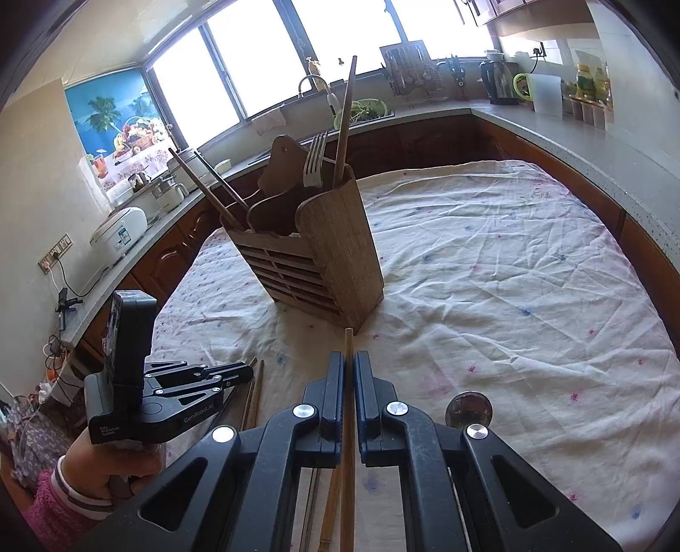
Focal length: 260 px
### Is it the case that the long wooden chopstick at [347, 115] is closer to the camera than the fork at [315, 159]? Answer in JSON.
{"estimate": true}

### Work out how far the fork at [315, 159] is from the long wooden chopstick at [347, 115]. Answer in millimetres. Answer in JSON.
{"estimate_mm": 49}

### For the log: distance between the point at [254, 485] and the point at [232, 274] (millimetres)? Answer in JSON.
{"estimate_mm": 439}

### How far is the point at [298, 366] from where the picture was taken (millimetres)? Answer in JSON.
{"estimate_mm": 249}

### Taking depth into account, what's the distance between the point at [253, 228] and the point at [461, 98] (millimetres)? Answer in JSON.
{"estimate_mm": 1501}

